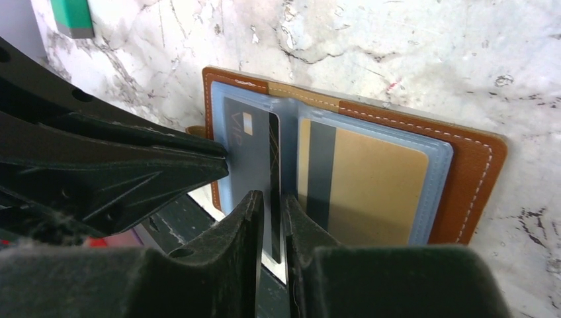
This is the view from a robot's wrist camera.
To place the grey credit card near column 252, row 124 at the gold credit card near column 361, row 172, the robot would have to move it horizontally to the right in the image.
the on-screen vertical direction for getting the grey credit card near column 252, row 124 to the gold credit card near column 361, row 172 is down
